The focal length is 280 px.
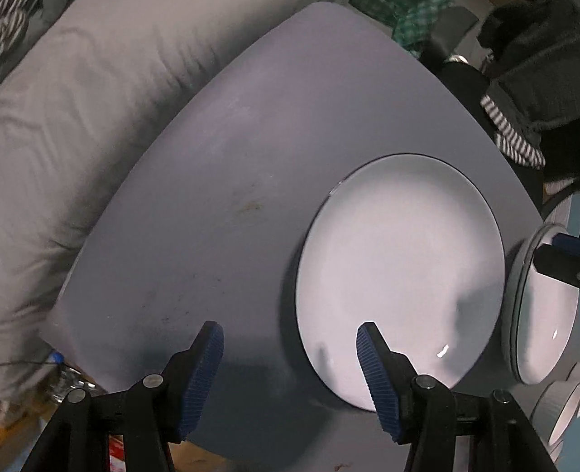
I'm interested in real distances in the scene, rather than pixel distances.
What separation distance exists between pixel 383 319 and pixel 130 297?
6.09 inches

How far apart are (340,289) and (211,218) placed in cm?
8.4

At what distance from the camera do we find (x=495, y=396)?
0.057 meters

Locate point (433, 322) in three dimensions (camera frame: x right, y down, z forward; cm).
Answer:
(10.3, 6.0, 17.2)

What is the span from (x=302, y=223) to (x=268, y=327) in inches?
2.47

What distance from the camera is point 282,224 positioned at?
157 mm

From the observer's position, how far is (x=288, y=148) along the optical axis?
160mm

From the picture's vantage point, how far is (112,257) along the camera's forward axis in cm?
13.8

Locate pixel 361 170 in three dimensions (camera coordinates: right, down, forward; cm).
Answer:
(4.0, -3.7, 15.0)

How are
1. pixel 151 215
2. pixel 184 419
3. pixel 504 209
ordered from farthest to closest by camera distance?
1. pixel 504 209
2. pixel 151 215
3. pixel 184 419

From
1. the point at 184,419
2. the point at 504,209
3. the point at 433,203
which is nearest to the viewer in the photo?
the point at 184,419

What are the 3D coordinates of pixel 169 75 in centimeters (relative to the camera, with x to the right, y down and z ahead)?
(-21.2, -28.8, 40.1)

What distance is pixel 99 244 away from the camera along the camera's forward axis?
0.137m

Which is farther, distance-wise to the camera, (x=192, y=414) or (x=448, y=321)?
(x=448, y=321)

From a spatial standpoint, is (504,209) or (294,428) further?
(504,209)

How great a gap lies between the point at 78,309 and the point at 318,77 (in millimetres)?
216

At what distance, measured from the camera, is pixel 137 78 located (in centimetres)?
37.1

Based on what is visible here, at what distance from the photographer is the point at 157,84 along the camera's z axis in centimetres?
39.3

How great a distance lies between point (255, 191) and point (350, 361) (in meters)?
0.116

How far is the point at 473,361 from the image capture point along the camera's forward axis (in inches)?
6.37

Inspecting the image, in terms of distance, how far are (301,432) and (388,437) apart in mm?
75

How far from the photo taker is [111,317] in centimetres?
13.6

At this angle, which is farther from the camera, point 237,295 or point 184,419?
point 237,295
